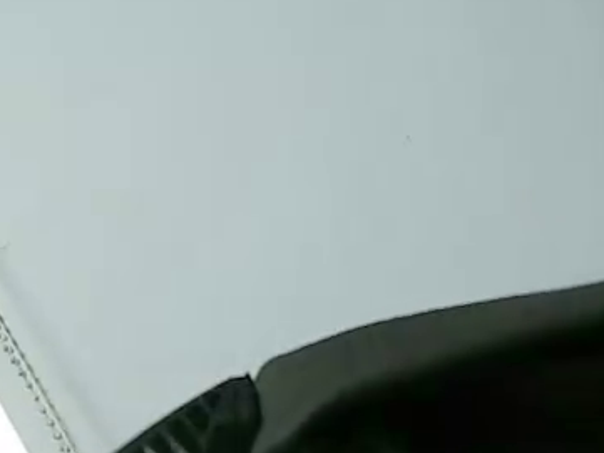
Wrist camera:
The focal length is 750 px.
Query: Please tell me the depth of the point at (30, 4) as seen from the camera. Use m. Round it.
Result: 0.76 m.
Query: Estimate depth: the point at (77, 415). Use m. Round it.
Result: 0.71 m.
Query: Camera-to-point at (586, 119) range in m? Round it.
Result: 0.60 m.
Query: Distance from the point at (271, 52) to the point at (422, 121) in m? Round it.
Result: 0.15 m.
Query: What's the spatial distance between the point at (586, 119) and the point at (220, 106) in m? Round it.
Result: 0.31 m.
